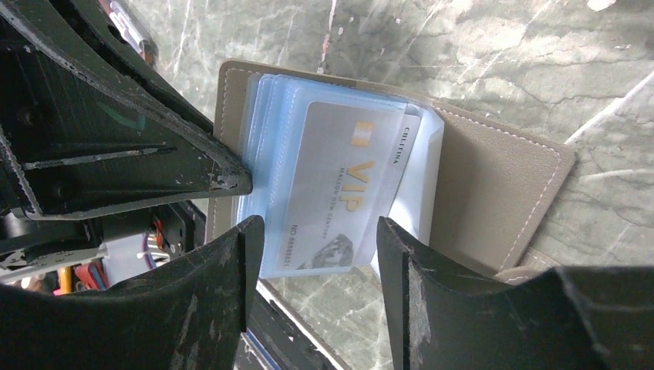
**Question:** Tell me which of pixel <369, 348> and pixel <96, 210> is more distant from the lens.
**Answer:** Farther: pixel <369, 348>

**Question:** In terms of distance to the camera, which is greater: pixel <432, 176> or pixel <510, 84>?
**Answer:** Pixel <432, 176> lies farther out.

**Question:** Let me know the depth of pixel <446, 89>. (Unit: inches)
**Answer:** That's 5.7 inches.

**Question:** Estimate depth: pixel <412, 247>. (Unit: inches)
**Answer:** Looks like 4.1 inches.

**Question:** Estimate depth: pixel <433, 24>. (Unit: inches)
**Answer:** 5.7 inches or so.

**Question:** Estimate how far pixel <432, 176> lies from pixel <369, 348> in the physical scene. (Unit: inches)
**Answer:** Approximately 4.7 inches.

